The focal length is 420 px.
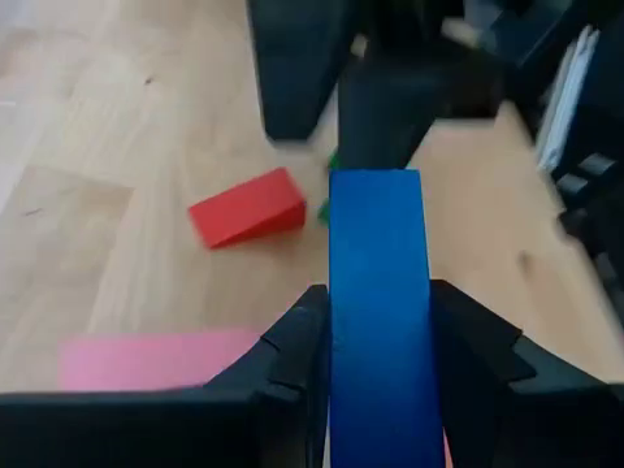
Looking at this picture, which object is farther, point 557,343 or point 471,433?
point 557,343

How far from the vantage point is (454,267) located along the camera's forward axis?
0.288 meters

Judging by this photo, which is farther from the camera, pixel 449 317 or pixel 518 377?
pixel 449 317

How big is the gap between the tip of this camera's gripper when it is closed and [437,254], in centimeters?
19.4

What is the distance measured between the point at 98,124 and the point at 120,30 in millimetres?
94

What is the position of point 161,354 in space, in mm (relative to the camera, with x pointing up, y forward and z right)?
(-51, 179, -63)

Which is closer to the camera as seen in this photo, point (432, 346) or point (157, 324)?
point (432, 346)

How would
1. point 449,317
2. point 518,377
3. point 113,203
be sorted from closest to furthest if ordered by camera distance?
point 518,377, point 449,317, point 113,203

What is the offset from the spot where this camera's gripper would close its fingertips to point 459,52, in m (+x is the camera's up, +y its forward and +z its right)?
(0.083, 0.035, 0.036)

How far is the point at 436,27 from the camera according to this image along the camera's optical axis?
0.487 ft

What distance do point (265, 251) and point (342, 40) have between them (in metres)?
0.152

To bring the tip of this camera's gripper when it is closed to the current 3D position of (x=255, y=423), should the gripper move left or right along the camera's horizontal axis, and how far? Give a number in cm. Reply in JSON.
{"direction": "left", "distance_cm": 2.0}

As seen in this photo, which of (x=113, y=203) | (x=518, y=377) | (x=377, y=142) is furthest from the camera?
(x=113, y=203)

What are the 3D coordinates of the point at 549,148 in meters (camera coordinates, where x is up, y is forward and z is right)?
(0.092, 0.442, 0.257)

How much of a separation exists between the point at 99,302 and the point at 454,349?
0.525 feet

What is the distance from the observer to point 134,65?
0.278 m

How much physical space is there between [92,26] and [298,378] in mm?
306

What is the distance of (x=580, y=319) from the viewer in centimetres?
31.1

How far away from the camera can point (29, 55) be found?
24.8 cm

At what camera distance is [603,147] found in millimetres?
564

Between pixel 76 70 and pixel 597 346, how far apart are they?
397mm

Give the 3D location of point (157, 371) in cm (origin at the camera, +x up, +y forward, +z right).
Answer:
(-5.5, 17.2, -6.2)

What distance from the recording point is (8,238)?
0.185m

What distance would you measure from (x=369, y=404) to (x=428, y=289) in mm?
28

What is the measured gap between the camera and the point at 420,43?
14.7cm

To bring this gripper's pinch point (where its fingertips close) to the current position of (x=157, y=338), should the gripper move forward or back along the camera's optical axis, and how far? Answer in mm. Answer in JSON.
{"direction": "forward", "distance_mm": 76}

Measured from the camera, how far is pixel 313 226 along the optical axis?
0.258m
